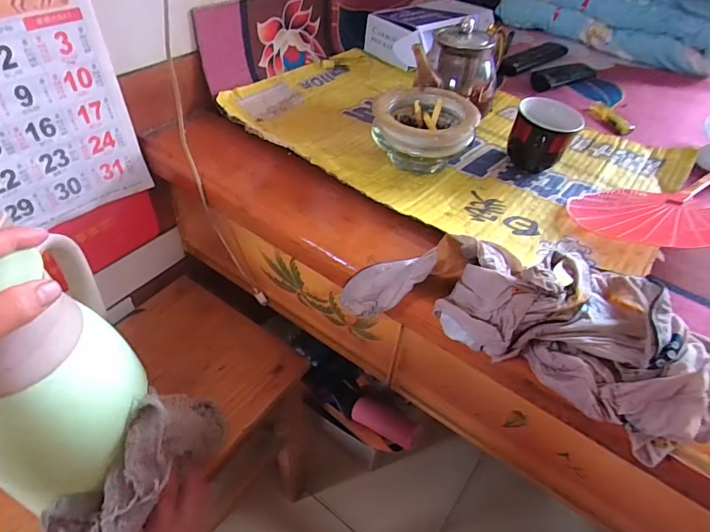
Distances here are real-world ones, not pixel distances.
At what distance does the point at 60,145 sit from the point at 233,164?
0.162 m

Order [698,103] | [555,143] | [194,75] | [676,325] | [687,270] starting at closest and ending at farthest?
[676,325], [687,270], [555,143], [194,75], [698,103]

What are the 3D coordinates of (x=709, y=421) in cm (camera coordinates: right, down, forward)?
(20.6, 9.1, 26.0)

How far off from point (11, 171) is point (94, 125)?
8.6cm

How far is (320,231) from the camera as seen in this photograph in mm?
415

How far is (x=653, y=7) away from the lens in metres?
0.780

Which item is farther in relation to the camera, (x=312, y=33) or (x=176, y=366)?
(x=312, y=33)

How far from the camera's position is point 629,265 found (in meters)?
0.417

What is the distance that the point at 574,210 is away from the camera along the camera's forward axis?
47.2cm

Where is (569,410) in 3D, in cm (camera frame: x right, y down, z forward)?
(15.0, 10.1, 31.3)

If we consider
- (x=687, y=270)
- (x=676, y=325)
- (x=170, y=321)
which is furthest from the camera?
(x=170, y=321)

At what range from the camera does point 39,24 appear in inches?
14.67

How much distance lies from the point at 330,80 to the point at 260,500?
742mm

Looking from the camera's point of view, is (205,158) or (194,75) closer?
(205,158)

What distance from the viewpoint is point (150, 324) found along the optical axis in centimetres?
58.9

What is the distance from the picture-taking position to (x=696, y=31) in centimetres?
75.1

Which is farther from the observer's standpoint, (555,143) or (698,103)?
(698,103)

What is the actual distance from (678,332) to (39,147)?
1.754 ft

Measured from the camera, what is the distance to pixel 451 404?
453 mm

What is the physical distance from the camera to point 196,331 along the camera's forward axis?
1.955ft

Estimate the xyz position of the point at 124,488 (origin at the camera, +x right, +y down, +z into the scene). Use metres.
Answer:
(-0.179, 0.173, 0.346)

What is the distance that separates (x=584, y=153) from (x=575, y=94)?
0.176 metres

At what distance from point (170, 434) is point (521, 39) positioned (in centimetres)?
90.8
